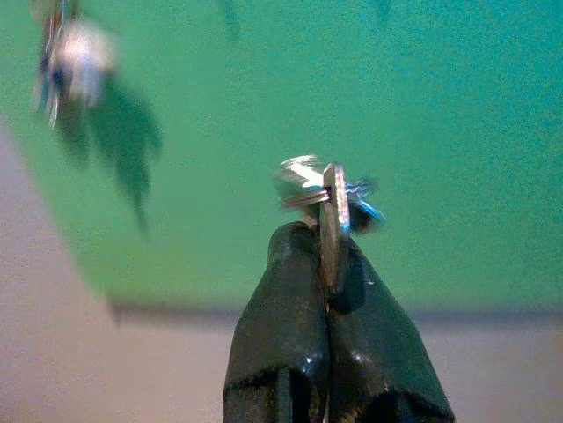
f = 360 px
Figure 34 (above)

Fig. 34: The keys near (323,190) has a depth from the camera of 8.8 centimeters.
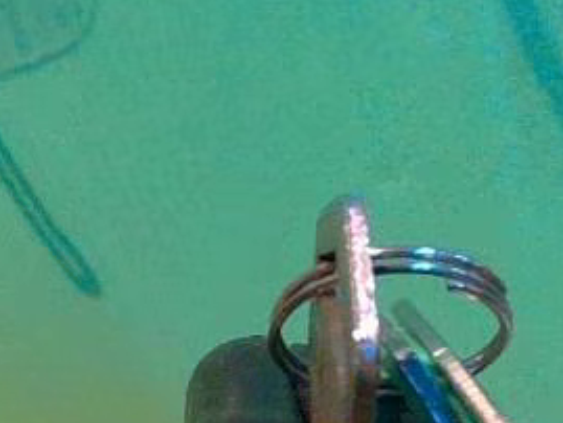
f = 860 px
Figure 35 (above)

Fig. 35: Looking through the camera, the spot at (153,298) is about 16.2 centimeters away.
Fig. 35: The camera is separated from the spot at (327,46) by 14.7 centimeters.
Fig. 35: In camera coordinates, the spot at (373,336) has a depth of 6.5 centimeters.
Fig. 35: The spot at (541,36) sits 15.0 centimeters from the camera.
